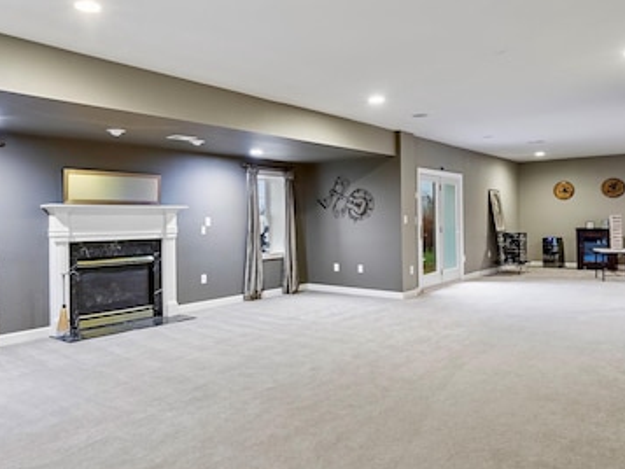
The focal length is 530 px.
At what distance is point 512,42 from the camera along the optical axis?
406 centimetres

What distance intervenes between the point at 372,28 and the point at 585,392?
294 centimetres

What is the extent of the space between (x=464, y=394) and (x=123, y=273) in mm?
4225

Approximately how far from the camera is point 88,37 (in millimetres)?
3571

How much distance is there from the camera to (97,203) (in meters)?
5.96

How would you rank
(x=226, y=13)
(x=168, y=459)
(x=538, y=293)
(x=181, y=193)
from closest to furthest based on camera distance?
(x=168, y=459)
(x=226, y=13)
(x=181, y=193)
(x=538, y=293)

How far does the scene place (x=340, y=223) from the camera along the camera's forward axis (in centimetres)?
876

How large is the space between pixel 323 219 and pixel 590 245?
6355 millimetres

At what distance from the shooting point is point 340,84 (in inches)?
204

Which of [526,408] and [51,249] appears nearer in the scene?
[526,408]

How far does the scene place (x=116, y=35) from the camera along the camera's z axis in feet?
11.7

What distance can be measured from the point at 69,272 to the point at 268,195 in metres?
3.76

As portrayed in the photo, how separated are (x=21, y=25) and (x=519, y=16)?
127 inches

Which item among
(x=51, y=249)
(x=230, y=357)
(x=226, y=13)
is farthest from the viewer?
(x=51, y=249)

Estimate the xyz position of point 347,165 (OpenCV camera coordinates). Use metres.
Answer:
(0.54, -1.12, 8.64)

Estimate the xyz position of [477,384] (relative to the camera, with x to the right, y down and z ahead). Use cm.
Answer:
(121, 110, 411)

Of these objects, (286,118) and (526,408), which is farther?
(286,118)

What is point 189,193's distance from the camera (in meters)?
7.18

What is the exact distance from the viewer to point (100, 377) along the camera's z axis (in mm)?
4203

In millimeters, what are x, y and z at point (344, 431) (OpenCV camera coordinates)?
(174, 1146, 3190)

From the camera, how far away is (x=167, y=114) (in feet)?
15.0

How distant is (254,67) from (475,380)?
306cm

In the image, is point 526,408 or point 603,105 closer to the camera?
point 526,408
